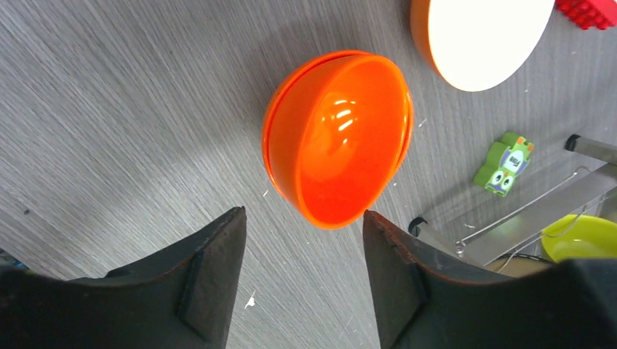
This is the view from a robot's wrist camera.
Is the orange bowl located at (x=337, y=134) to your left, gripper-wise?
no
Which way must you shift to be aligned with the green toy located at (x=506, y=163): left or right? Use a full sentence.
For alignment with the green toy located at (x=506, y=163), the direction of travel is right.
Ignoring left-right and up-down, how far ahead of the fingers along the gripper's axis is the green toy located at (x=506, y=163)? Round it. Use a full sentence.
The axial distance from the jaws to the green toy located at (x=506, y=163) is 16 centimeters.
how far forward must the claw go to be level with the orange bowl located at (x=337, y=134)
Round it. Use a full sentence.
Along the tool axis, the orange bowl located at (x=337, y=134) sits beyond the tool tip by 9 centimeters.
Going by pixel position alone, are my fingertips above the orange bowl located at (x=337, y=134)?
No.
